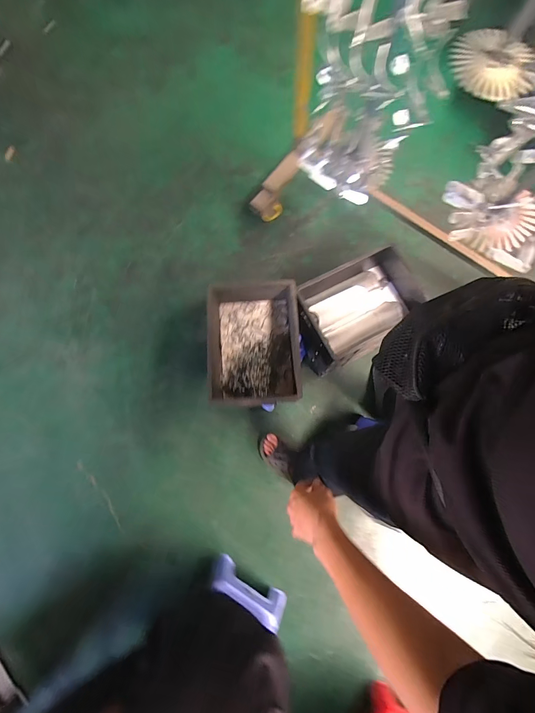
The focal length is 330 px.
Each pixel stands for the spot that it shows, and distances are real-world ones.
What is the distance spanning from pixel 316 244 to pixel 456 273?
1.893 feet

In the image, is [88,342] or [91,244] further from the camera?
[91,244]

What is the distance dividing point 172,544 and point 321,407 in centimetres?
69.5

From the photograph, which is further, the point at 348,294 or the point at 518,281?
the point at 348,294

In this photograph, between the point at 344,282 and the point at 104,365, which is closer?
the point at 344,282

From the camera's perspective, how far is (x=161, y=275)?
1.272 m

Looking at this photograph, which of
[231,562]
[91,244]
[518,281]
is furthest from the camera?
[91,244]

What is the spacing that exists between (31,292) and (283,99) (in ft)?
4.360

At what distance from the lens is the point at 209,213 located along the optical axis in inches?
53.61

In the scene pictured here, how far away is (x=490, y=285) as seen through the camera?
1.127 feet

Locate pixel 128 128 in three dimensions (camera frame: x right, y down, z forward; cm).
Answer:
(-58.5, -95.9, 137.4)

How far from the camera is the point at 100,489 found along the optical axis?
1.133 m

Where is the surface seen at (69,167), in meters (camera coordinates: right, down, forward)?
(-0.840, -0.805, 1.392)

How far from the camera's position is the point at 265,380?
0.949 m

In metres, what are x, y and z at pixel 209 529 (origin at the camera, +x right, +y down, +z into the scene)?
(-0.199, 0.592, 1.121)

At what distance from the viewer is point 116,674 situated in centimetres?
76.9

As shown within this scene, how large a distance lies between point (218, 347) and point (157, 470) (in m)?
0.542

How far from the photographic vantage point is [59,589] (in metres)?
1.086

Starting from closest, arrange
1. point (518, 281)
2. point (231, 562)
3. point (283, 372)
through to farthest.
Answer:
point (518, 281) → point (283, 372) → point (231, 562)

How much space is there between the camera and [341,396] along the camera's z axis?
1.219 m

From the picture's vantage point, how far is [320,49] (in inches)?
24.04

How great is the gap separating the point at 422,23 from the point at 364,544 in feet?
4.312

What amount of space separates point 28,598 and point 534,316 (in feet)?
5.113
